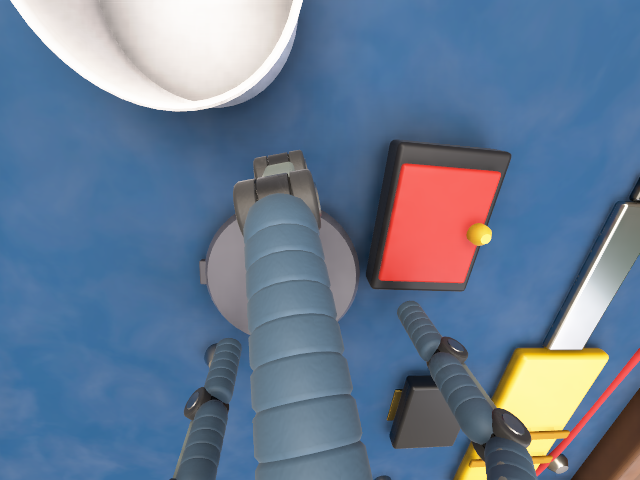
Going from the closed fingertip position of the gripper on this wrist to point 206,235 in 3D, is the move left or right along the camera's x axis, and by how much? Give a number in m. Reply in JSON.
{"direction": "left", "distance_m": 0.065}

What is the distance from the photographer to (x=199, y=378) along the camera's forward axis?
0.230 metres

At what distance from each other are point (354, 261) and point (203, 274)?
0.310 ft

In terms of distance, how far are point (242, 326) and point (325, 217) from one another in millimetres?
90

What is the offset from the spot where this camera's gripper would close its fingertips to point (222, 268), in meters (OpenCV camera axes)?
(-0.054, -0.010, 0.006)

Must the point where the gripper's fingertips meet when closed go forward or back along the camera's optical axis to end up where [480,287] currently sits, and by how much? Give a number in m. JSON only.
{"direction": "forward", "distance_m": 0.047}

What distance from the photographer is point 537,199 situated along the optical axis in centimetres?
19.5

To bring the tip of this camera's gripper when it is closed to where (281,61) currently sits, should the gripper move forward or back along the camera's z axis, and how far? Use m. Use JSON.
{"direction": "back", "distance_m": 0.048}

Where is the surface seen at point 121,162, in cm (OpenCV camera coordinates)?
(-10.8, -4.2, 16.0)

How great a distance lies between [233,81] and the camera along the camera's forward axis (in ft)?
0.483

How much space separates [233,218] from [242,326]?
0.236ft

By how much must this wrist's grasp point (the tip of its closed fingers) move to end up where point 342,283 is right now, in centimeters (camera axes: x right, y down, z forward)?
(2.0, 0.0, 1.2)

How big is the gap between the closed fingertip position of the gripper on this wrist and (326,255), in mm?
21

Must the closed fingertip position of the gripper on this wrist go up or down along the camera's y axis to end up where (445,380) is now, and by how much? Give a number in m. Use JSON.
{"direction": "down", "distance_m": 0.038}

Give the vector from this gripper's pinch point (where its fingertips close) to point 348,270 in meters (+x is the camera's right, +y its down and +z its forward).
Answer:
(0.023, -0.008, 0.009)

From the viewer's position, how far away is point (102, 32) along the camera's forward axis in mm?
127

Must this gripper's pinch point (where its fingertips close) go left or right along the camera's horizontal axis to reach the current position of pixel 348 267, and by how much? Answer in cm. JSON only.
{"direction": "right", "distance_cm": 2.3}

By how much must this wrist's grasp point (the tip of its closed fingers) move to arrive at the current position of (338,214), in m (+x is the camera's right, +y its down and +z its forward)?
(0.017, -0.043, 0.012)

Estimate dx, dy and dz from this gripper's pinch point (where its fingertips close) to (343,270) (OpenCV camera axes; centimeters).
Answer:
(2.0, -0.8, 0.9)

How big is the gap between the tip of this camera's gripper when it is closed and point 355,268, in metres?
0.031
